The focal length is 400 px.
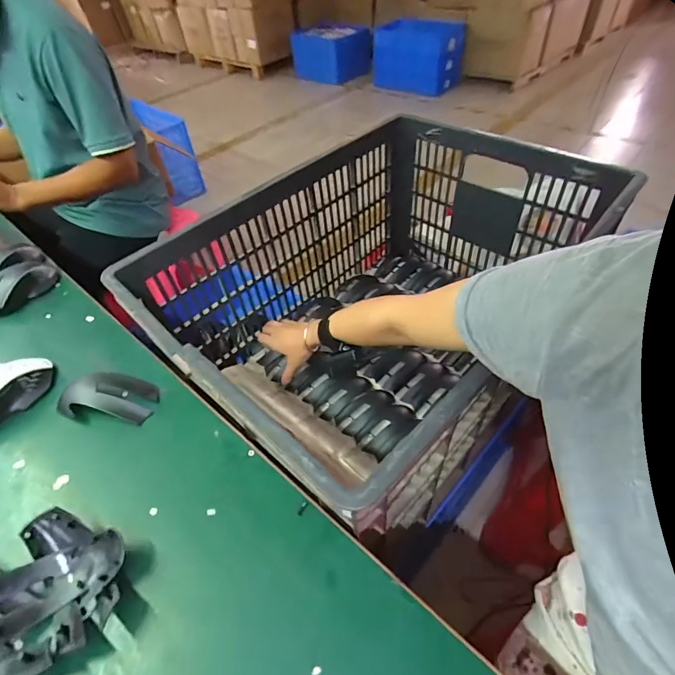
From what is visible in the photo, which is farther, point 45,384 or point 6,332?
point 6,332

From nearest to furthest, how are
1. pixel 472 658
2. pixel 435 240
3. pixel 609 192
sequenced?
pixel 472 658 < pixel 609 192 < pixel 435 240

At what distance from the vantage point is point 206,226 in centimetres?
61.6

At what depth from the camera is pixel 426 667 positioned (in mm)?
296

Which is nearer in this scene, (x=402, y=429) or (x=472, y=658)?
(x=472, y=658)

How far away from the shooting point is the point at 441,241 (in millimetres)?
940

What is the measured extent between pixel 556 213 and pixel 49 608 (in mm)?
849

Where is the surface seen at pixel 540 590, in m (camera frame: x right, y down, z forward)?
(0.260, 0.324, 0.514)

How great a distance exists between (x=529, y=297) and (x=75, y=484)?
46.1cm

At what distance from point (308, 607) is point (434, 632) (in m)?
0.103

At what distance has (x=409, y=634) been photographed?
0.311 metres

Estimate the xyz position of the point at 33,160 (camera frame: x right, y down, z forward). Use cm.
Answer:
(-77.1, -44.9, 101.7)

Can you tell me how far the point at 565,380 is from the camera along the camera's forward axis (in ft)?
0.863

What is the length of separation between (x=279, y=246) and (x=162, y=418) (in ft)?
1.305

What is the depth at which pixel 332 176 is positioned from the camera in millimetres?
749

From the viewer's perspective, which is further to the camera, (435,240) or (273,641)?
(435,240)

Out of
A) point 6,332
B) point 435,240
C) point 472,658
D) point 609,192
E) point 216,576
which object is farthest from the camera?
point 435,240

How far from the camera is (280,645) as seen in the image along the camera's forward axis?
32.1 centimetres

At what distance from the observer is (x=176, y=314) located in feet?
2.145

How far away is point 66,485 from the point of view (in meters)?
0.414

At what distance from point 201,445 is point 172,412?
0.062m

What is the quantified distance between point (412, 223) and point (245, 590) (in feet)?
2.763

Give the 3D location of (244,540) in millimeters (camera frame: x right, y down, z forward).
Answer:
(-86, 188, 372)
